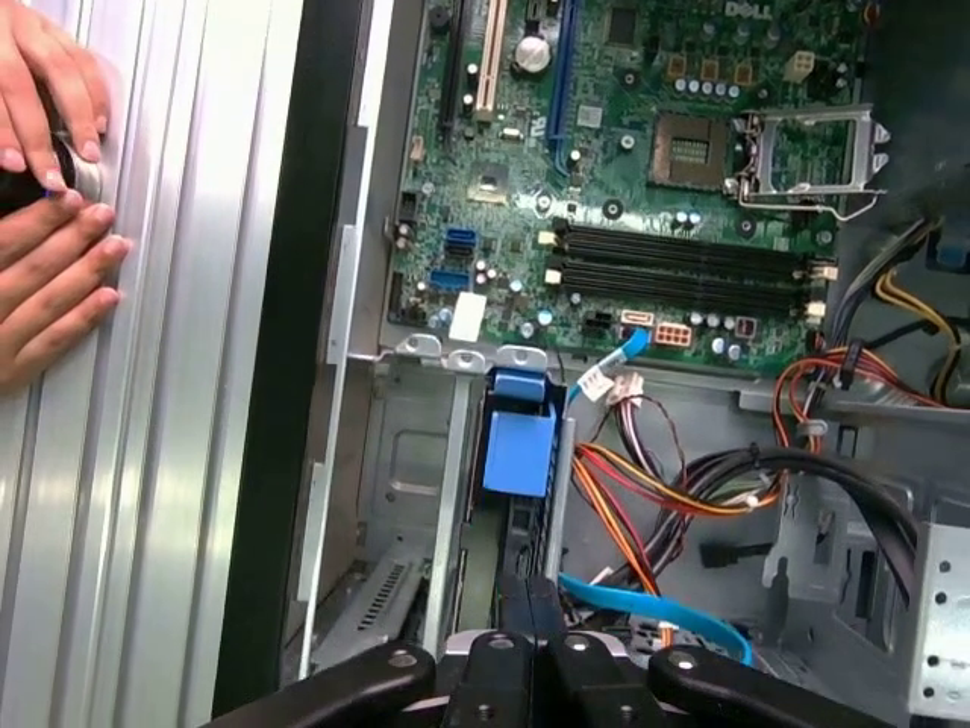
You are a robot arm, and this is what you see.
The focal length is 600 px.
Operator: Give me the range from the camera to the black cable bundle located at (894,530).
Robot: The camera is 24.0 cm from the black cable bundle located at (894,530).
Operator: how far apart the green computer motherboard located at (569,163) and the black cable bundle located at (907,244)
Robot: approx 18.5 cm
